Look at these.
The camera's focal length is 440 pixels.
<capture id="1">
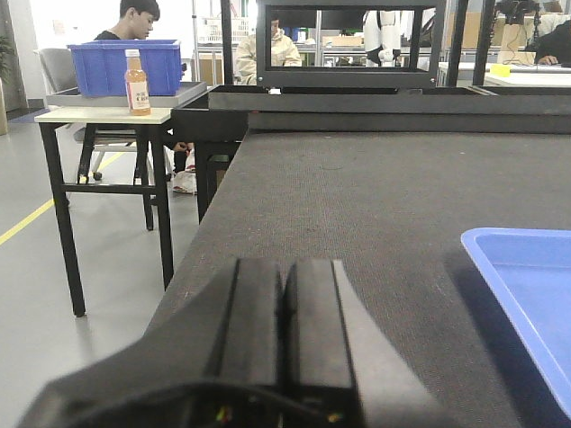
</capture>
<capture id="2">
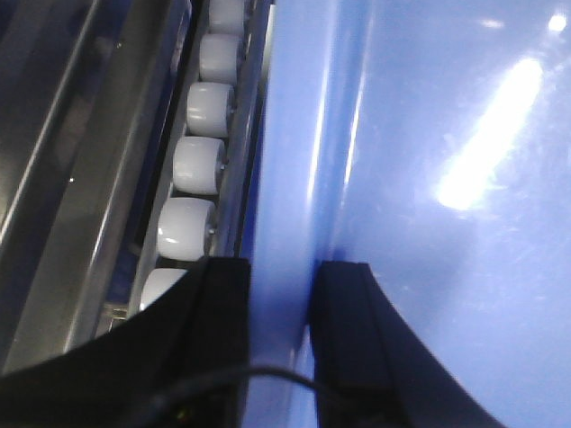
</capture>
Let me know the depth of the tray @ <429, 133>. 131 mm
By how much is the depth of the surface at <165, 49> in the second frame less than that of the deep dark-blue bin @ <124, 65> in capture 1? 1101 mm
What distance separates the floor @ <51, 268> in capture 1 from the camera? 1805 mm
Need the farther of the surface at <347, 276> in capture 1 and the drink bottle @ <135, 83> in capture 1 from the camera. the drink bottle @ <135, 83> in capture 1
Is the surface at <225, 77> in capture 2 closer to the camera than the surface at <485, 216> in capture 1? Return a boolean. true
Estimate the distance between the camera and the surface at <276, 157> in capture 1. 819 mm
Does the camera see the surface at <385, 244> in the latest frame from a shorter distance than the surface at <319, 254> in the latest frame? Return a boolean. false
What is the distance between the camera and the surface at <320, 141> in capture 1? 918 mm
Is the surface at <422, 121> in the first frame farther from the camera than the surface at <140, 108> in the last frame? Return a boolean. true
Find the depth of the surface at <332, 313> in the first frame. 91 mm
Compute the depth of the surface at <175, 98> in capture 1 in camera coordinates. 1388 mm
